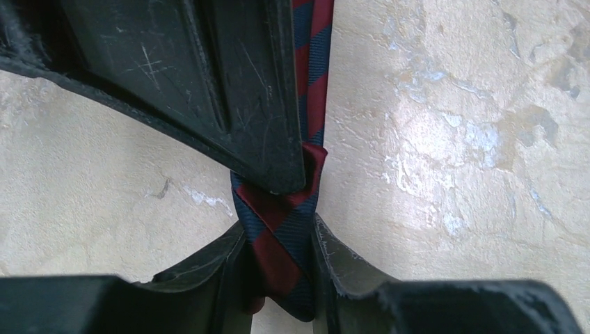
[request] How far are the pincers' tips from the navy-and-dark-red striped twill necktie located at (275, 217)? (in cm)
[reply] approx. 3.3 centimeters
